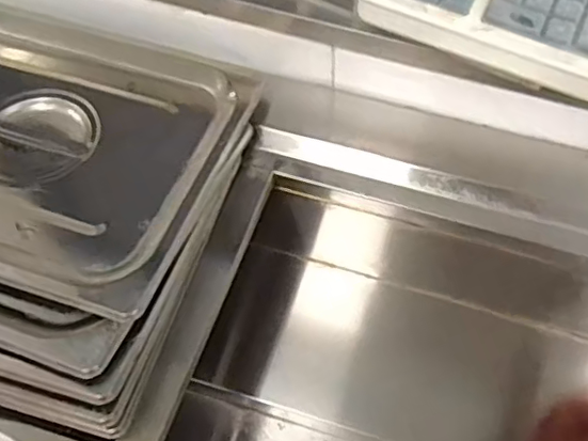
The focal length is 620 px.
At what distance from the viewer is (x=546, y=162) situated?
57.0cm

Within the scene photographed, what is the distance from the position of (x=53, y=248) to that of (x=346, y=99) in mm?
298

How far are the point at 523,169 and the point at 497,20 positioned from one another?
18.3 cm

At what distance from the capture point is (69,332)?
45.6cm

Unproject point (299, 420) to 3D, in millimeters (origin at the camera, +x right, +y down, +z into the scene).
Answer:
(8, 218, 661)

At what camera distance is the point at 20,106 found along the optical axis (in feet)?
1.85

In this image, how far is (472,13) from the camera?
451 mm

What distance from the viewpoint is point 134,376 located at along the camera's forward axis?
45.7 centimetres

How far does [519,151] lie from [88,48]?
42.5 cm

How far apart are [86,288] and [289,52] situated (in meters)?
0.28

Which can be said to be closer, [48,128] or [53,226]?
[53,226]

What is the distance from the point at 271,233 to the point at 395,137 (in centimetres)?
25.5

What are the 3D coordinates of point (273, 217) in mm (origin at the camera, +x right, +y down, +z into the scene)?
(-23, -2, 815)

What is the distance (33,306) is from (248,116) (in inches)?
9.47

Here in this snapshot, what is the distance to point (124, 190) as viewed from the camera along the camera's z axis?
0.99 metres

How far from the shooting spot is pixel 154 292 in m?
0.47

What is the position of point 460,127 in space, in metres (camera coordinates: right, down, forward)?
(0.160, -0.087, 0.588)

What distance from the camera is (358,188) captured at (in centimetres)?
56.5

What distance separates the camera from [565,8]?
442mm
